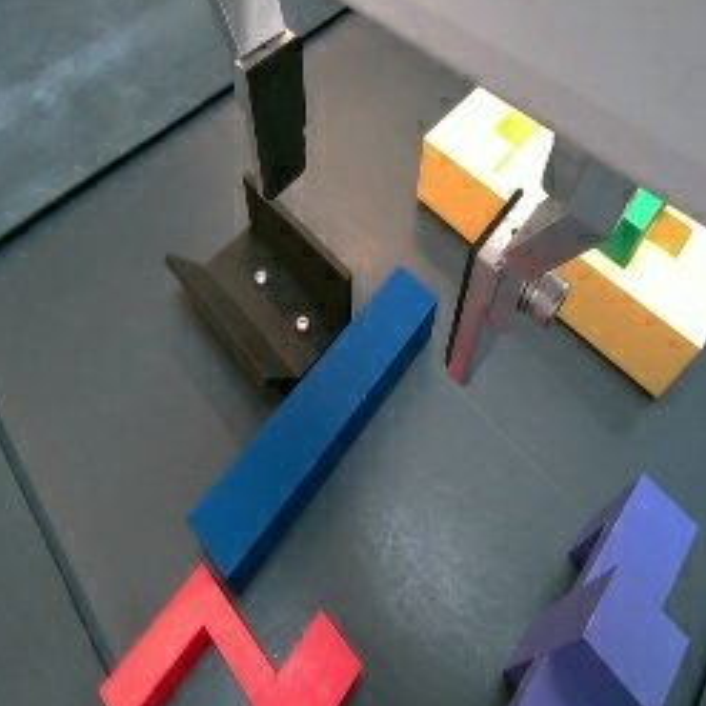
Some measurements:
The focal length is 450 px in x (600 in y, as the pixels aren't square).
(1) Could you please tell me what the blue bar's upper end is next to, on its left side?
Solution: The upper part of the blue bar is next to a black angled bracket-like holder.
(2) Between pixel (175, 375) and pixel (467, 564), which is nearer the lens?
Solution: Pixel (467, 564).
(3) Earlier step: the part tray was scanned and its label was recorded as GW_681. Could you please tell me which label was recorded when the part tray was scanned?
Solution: The label recorded for the part tray was GW_681.
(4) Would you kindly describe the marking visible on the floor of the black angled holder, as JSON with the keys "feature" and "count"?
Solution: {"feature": "shiny round screw heads", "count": 2}
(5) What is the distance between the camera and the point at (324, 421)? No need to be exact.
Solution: 28 cm.
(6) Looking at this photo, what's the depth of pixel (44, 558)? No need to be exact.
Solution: 27 cm.
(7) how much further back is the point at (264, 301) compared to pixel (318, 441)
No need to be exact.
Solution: 8 cm.
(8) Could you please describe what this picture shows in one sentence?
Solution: A robot gripper is held above a dark surface with a blue bar, a black angled holder, a red zigzag piece, a purple stepped piece and a yellow-orange block with a green part near it.
